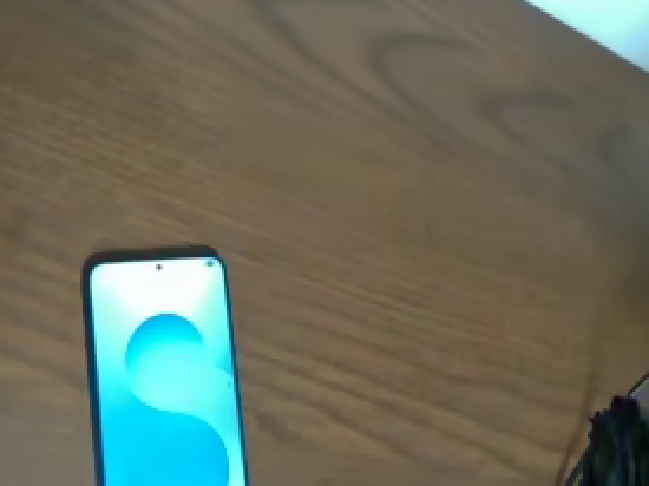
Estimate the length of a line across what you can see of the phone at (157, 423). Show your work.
Real size ≈ 7.5 cm
Opposite edges: (93, 429), (242, 417)
Size in pixels = √((242 - 93)² + (429 - 417)²) = 149 px
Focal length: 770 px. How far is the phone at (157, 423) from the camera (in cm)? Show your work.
Distance = focal length × real size / size in pixels = 770 × 7.5 / 149 = 38.8 cm
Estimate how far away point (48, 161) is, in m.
0.369
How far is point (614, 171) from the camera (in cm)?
61.5
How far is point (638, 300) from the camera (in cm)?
59.5
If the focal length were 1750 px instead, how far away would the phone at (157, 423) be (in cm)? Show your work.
Distance = focal length × real size / size in pixels = 1750 × 7.5 / 149 = 88.1 cm
